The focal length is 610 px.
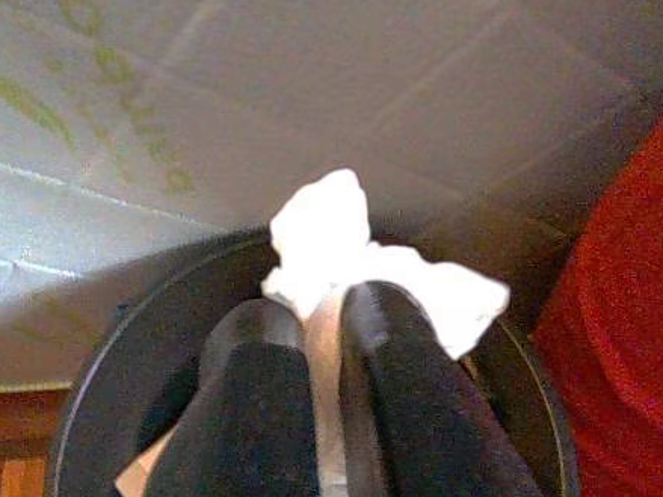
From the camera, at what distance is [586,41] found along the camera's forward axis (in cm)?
27.8

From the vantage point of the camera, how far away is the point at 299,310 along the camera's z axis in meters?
0.102

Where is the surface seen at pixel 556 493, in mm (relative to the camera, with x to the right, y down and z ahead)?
(121, 132, 326)

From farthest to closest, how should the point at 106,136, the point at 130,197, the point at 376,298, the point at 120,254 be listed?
the point at 120,254 → the point at 130,197 → the point at 106,136 → the point at 376,298

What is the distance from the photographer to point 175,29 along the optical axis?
24.3 cm

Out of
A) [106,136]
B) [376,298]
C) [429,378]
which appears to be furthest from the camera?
[106,136]

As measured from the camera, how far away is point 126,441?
40.9 cm

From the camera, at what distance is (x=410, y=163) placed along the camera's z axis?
35.6 cm

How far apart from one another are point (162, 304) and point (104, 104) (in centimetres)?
15.4

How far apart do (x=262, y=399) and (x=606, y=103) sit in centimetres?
31.0

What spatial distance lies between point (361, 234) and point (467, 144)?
0.245m

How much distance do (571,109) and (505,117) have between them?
0.034 meters

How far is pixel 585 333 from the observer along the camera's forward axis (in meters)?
0.325

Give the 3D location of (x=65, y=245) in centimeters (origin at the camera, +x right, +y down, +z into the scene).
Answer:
(-17.9, -0.2, 40.5)

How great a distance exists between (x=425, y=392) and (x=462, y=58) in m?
0.240

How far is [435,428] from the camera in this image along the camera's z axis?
0.201 feet

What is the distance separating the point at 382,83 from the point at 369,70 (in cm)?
1.3

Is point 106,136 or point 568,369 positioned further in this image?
point 568,369

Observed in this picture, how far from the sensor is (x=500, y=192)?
0.397 meters

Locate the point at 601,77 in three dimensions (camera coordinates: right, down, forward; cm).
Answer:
(13.0, -8.2, 30.2)

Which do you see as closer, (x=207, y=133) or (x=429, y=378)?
(x=429, y=378)

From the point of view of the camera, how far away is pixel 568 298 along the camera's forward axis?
1.092 feet

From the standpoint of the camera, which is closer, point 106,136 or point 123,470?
point 106,136
